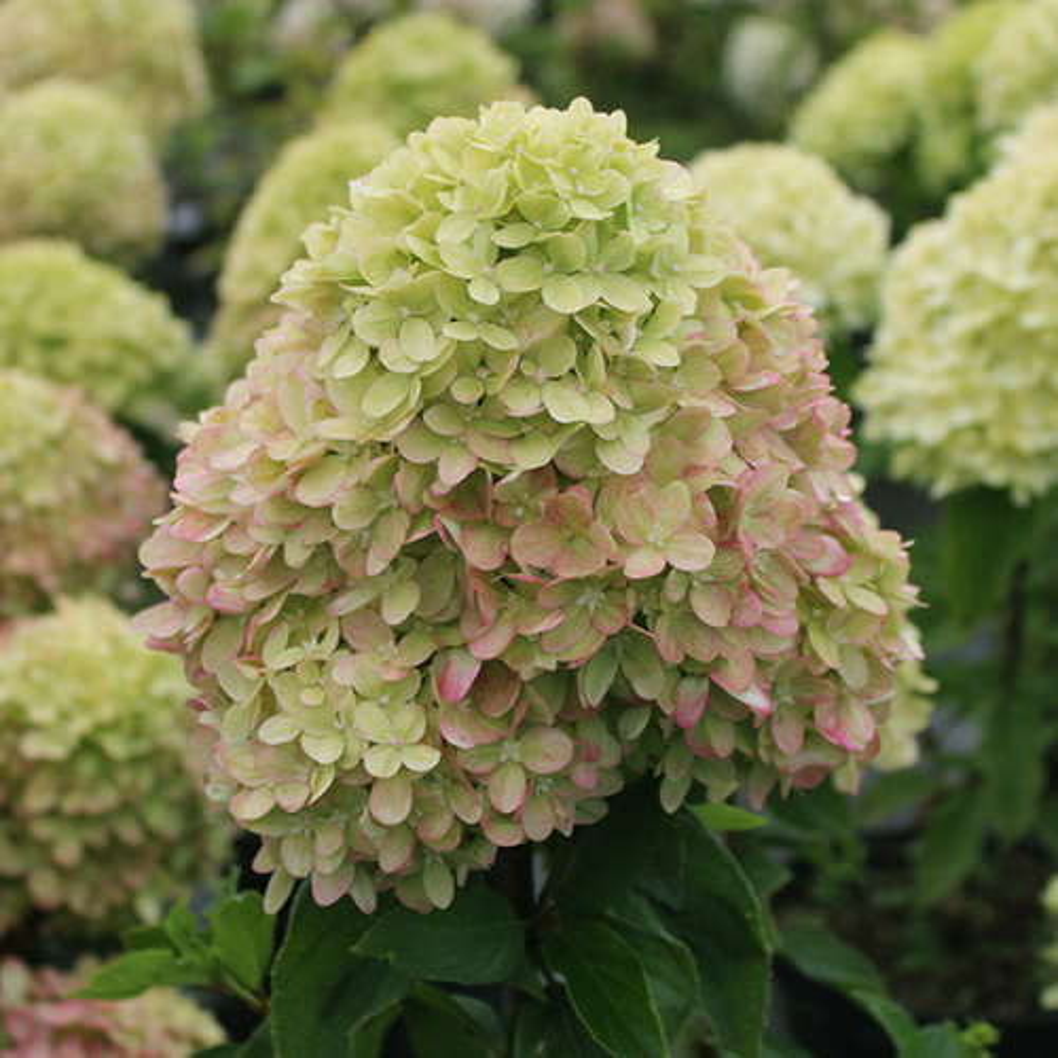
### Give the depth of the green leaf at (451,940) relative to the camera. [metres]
0.516

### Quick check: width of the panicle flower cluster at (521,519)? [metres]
0.170

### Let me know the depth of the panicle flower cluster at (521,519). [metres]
0.486

